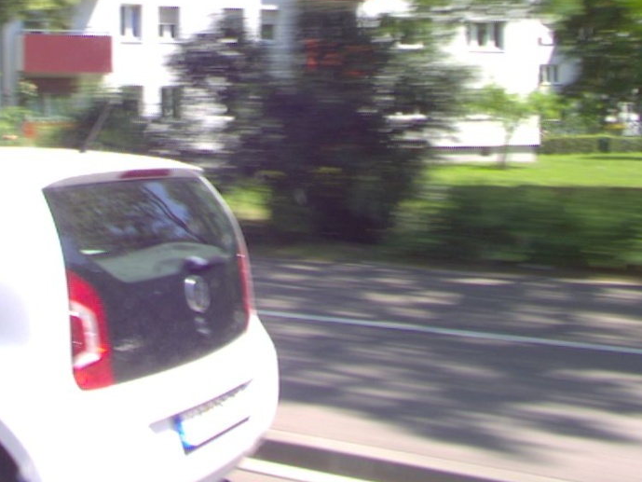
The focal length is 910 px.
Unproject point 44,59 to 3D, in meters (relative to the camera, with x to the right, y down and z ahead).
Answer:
(-8.62, -5.42, 27.37)

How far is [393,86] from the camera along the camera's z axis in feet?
40.2

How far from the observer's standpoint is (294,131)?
35.5 ft

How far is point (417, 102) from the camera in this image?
1141cm

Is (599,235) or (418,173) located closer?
(599,235)

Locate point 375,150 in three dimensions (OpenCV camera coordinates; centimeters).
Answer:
(65, -106, 1134)

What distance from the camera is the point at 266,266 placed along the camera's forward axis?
3.19m

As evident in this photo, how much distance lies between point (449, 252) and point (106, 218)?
23.1 feet

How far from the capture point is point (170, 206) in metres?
2.78

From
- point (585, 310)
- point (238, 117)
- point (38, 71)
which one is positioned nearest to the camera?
point (585, 310)

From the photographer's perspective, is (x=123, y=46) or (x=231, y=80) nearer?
(x=231, y=80)

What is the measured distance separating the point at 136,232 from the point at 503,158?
3214cm

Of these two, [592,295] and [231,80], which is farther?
[231,80]

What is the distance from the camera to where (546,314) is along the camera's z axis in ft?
24.2

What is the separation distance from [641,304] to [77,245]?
605cm

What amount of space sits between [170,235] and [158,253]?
0.06 metres

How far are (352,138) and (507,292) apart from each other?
12.2 ft

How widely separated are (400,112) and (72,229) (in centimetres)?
930

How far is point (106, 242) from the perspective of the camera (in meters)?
2.68

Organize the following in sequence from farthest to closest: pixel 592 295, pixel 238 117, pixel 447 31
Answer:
pixel 447 31
pixel 238 117
pixel 592 295

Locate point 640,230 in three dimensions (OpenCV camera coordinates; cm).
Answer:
(286, -12, 900)

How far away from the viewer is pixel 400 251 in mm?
11276

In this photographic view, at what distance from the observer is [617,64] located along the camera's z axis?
22.5 metres
